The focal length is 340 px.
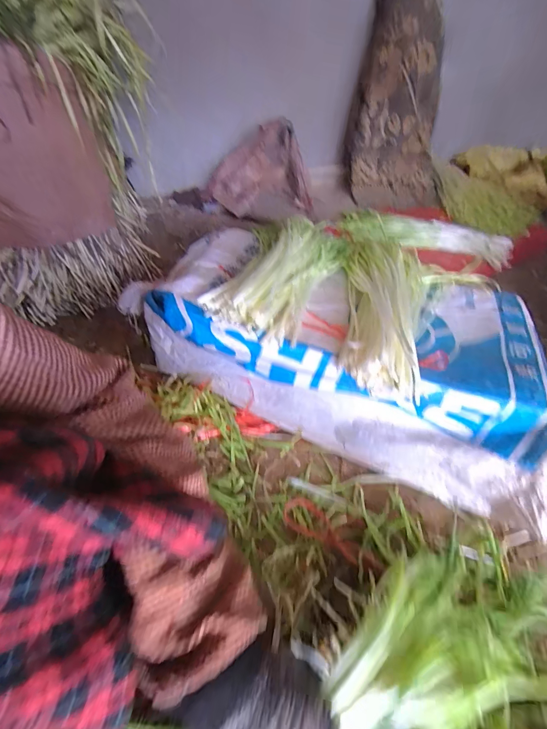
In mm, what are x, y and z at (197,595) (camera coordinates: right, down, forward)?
(-51, 154, 227)

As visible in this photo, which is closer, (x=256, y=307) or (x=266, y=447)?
(x=256, y=307)

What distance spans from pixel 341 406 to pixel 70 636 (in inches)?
20.55

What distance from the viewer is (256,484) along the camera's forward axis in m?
0.590

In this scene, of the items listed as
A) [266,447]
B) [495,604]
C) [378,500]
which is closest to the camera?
[495,604]

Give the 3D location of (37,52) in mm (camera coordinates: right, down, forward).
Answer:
(-413, -549, 599)

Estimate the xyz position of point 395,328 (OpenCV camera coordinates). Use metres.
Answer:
(0.182, -0.053, 0.508)

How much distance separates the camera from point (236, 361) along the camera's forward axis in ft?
1.972

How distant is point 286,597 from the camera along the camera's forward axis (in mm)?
441

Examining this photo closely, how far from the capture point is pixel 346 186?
1.775 metres

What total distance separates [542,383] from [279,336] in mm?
419

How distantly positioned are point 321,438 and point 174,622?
1.494ft

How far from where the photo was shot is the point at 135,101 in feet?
2.772

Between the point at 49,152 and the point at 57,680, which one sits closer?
the point at 57,680

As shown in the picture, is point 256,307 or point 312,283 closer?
point 256,307

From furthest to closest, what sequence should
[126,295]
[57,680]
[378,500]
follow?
1. [126,295]
2. [378,500]
3. [57,680]

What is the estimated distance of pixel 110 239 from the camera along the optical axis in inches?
32.53

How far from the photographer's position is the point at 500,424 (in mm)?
533

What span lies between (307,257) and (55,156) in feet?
1.751

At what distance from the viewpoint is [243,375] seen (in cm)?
61.2

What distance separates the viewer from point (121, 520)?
150 millimetres

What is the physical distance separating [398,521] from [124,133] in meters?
1.045

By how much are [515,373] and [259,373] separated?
42.0 cm
